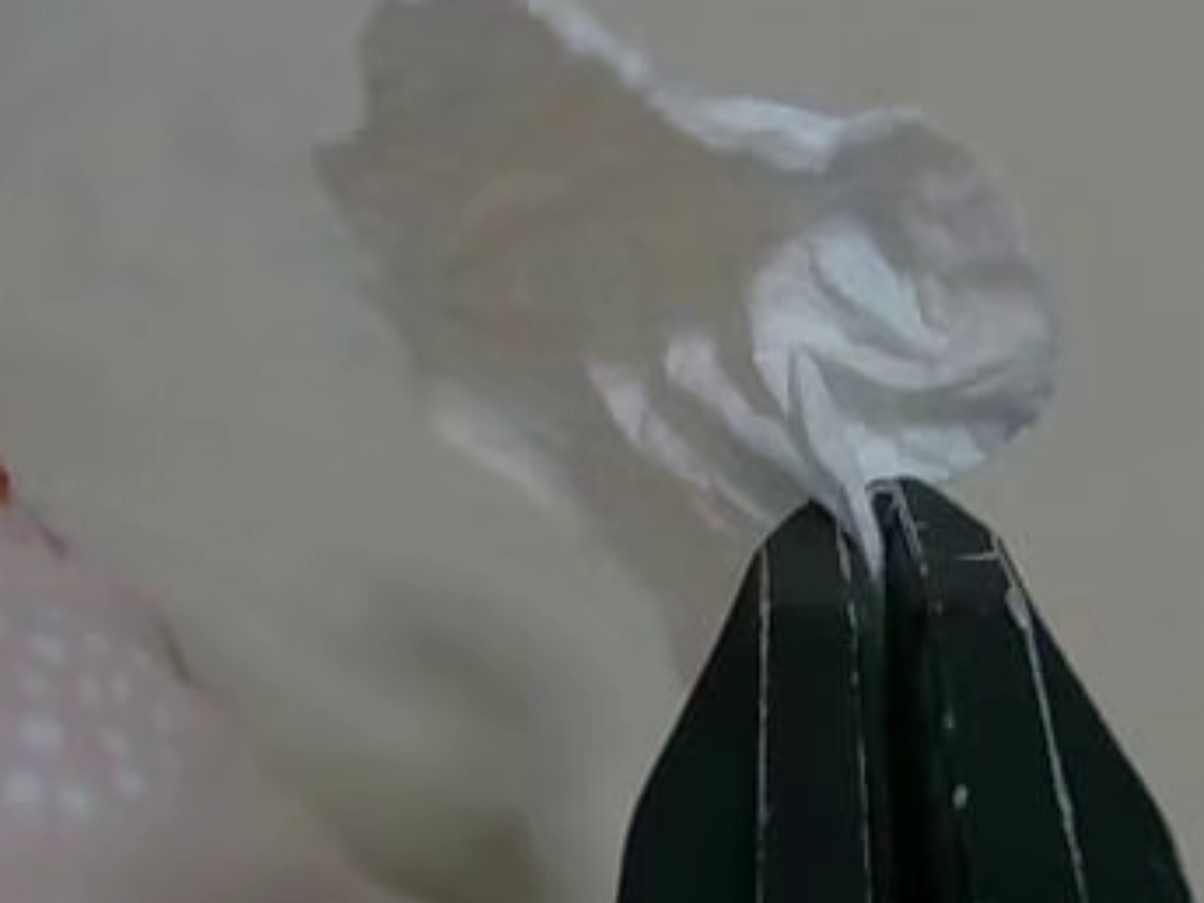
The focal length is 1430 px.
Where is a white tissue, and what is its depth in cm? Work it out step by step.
Position in the image: (694, 313)
Edges: (329, 190), (1006, 440)
Apparent size = √((1006 - 329)² + (440 - 190)²) = 722 px
Physical size ≈ 6.4 cm
Depth = focal length · physical size / apparent size = 1430 · 6.4 / 722 = 12.7 cm
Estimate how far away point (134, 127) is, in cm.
47.6
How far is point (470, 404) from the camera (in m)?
0.143
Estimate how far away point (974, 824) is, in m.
0.071
